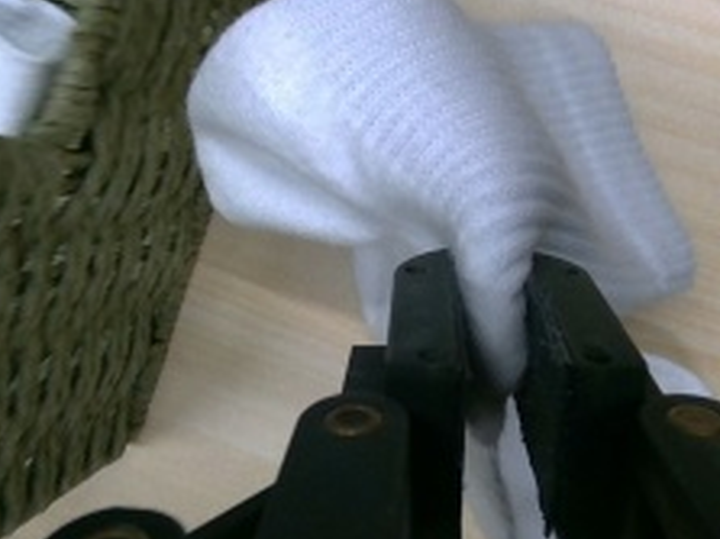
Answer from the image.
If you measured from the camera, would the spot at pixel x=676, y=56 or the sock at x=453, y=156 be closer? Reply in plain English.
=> Looking at the spot at pixel x=676, y=56 and the sock at x=453, y=156, the camera sits closer to the sock at x=453, y=156.
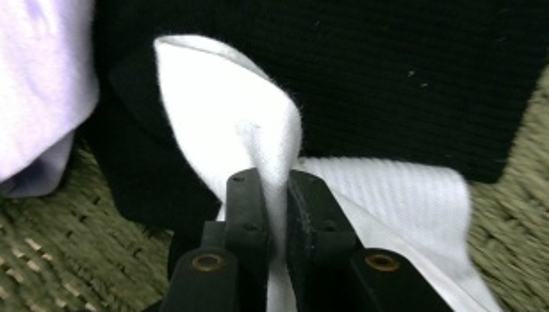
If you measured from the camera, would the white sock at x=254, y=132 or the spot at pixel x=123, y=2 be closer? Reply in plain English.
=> Looking at the white sock at x=254, y=132 and the spot at pixel x=123, y=2, the camera sits closer to the white sock at x=254, y=132.
